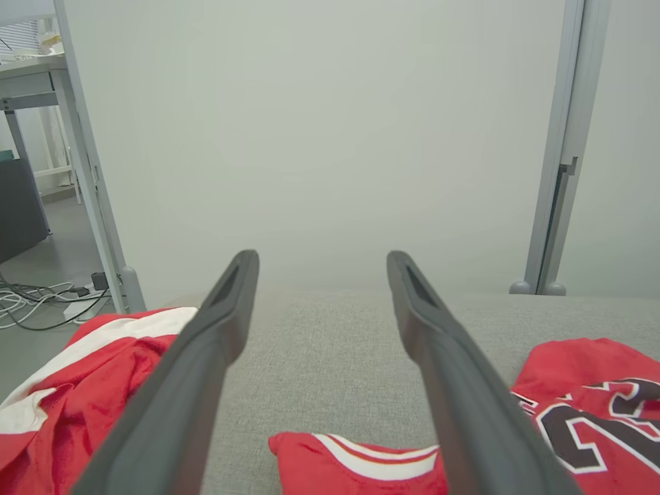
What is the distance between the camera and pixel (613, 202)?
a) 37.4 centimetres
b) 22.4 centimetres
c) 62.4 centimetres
c) 62.4 centimetres

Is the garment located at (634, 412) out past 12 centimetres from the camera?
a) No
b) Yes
b) Yes

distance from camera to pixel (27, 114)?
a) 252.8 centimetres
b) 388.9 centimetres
a) 252.8 centimetres

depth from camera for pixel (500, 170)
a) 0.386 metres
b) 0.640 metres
b) 0.640 metres

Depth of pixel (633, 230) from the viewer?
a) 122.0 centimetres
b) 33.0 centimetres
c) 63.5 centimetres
c) 63.5 centimetres

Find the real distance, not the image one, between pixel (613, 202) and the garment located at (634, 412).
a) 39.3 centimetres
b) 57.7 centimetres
b) 57.7 centimetres

